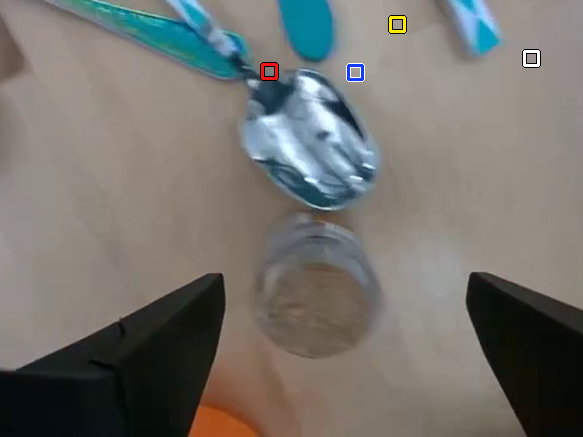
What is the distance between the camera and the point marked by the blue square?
15.1 cm
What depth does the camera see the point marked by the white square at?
14.9 cm
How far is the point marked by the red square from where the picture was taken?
15.1 cm
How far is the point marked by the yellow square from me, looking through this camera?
14.7 cm
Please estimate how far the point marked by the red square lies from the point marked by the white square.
10.3 cm
